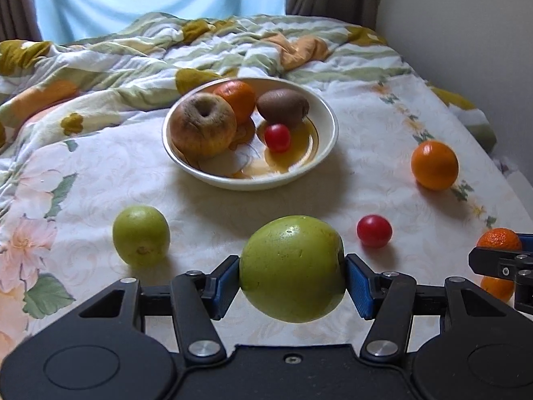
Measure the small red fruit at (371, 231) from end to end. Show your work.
Actual size ≈ 3.2 cm
Edges: (356, 231), (392, 231)
Size in pixels = 392 − 356 = 36 px
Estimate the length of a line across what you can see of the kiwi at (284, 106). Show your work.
Actual size ≈ 6.1 cm
Edges: (257, 102), (308, 111)
Size in pixels = √((308 − 257)² + (111 − 102)²) = 52 px
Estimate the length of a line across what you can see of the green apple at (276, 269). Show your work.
Actual size ≈ 4.5 cm
Edges: (240, 271), (343, 267)
Size in pixels = √((343 − 240)² + (271 − 267)²) = 103 px
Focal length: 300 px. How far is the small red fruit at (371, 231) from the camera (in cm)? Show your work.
Distance from the camera = focal length × actual size / size in pixels = 300 × 3.2 / 36 = 26.7 cm
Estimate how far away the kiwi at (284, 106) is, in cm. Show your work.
Distance from the camera = focal length × actual size / size in pixels = 300 × 6.1 / 52 = 35.2 cm
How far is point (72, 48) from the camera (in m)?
0.729
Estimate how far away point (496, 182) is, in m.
0.324
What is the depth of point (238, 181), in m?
0.260
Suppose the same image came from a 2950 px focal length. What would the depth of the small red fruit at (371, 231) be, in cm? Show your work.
Distance from the camera = focal length × actual size / size in pixels = 2950 × 3.2 / 36 = 262.2 cm
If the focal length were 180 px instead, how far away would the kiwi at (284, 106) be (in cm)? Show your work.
Distance from the camera = focal length × actual size / size in pixels = 180 × 6.1 / 52 = 21.1 cm
